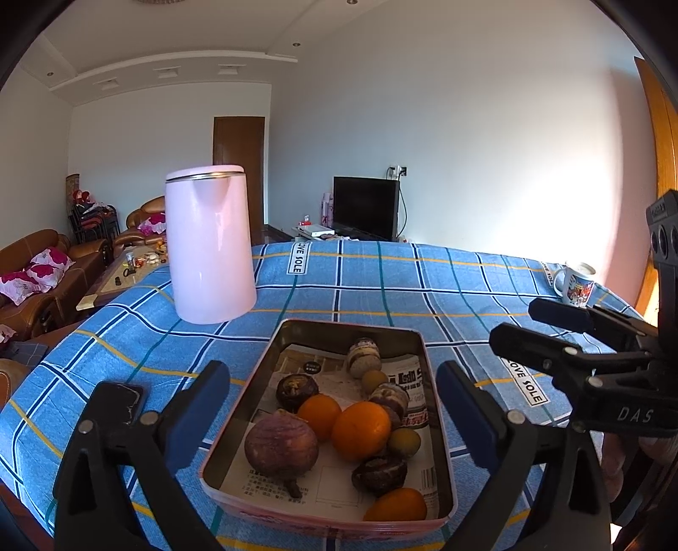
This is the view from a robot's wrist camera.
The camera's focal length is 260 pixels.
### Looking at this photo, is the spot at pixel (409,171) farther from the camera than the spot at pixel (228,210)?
yes

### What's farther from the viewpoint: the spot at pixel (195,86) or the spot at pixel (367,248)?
the spot at pixel (195,86)

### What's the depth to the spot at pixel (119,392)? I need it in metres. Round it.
0.19 m

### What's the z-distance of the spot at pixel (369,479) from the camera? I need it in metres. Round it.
0.13 m

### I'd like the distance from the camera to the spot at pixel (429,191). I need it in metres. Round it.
1.57 m

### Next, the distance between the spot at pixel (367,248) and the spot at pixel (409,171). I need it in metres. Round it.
1.47 m

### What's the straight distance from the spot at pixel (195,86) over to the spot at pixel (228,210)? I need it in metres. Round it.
4.50 m

